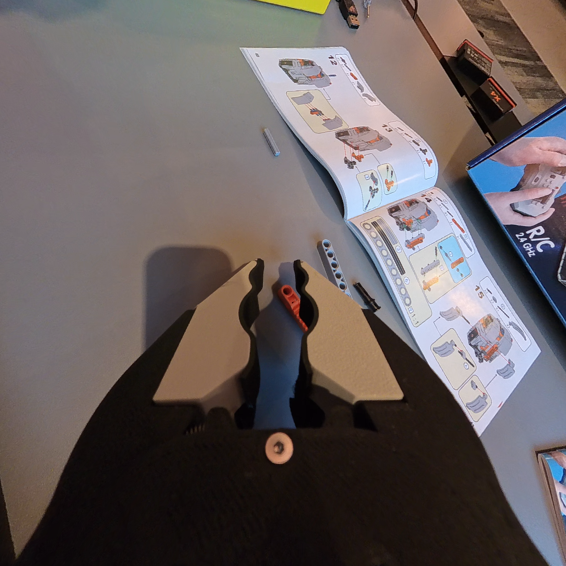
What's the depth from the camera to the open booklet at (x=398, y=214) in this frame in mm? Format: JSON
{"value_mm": 202}
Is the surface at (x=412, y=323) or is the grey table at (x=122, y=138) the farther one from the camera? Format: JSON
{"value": "surface at (x=412, y=323)"}
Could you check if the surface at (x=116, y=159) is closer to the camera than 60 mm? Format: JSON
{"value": false}
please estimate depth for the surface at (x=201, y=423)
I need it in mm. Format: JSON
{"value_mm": 64}
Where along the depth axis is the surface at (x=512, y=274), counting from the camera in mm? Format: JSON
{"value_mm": 242}
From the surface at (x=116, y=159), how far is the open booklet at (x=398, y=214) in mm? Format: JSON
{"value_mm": 209}
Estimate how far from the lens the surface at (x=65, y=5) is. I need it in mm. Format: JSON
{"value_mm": 165}
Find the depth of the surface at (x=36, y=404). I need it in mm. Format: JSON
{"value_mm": 103}
